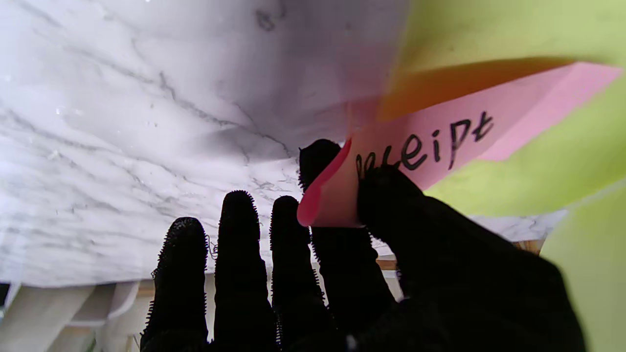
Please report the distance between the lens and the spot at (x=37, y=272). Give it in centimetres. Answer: The depth is 40.9cm.
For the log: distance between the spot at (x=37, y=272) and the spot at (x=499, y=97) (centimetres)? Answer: It's about 61.0cm.
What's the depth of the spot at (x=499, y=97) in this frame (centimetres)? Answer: Its depth is about 11.3cm.
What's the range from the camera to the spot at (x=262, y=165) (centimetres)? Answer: About 17.2cm from the camera.
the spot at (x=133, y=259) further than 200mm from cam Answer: yep
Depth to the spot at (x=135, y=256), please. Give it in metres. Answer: Its depth is about 0.357m.
